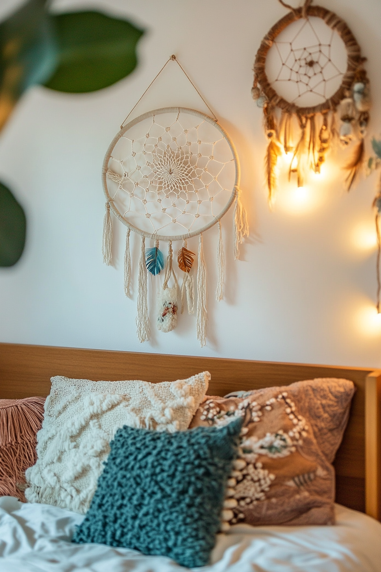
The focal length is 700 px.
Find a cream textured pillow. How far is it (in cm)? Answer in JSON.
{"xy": [95, 430], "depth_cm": 181.2}
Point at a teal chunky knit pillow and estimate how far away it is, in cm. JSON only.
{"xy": [163, 492], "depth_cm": 155.5}
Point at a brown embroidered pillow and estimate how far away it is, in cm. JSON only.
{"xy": [283, 450], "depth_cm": 166.5}
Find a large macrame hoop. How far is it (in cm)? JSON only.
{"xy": [177, 188], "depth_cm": 206.0}
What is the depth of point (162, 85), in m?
2.097
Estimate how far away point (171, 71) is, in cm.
208.3
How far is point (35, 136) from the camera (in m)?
2.254
